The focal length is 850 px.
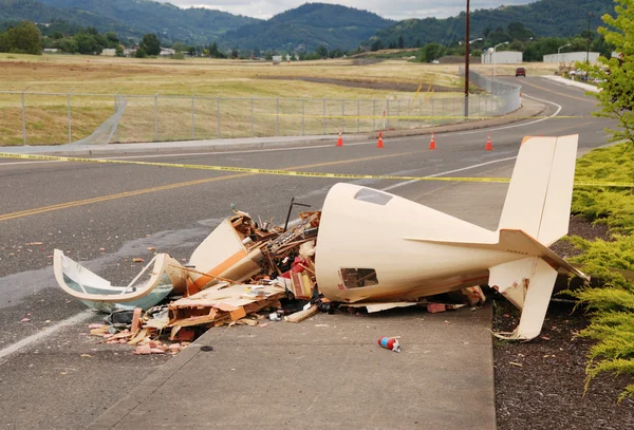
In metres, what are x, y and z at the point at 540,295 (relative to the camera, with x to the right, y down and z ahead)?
(1.78, 0.64, 6.73)

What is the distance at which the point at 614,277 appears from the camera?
291 inches

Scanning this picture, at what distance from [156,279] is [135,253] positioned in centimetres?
331

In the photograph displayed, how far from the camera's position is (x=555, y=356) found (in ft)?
20.8

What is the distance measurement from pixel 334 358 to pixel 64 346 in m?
2.38

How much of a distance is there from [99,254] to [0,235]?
2.12m

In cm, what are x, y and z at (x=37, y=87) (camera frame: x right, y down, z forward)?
(-2032, -930, 6156)

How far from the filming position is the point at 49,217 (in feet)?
44.5

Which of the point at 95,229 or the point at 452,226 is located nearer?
the point at 452,226

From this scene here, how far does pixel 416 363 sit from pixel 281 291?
2074 millimetres

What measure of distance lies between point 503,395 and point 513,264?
1583 mm

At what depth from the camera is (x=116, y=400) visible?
5.89 meters

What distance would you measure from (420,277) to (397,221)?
0.53m

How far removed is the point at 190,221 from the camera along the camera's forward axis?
13.4 meters

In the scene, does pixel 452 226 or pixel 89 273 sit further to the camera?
pixel 89 273

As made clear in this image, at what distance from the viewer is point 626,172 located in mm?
14000

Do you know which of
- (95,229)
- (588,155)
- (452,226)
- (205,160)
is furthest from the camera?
(205,160)

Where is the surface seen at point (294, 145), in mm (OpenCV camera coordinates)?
(-886, -2721, 33031)

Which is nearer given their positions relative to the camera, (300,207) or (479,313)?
(479,313)

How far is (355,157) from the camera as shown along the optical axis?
26141mm

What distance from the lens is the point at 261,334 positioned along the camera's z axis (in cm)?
714

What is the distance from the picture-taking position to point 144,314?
311 inches

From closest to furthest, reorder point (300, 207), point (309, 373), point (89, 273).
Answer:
point (309, 373), point (89, 273), point (300, 207)
